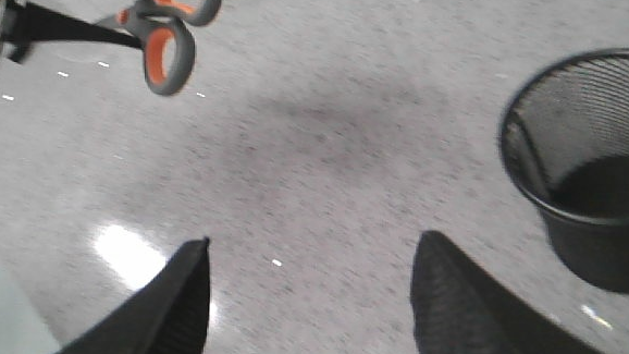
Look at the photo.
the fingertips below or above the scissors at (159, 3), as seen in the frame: below
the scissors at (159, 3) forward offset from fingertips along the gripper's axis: 224 mm
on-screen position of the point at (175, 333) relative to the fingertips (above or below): below
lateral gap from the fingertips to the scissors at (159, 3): left 89 mm
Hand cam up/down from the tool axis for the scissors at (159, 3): up
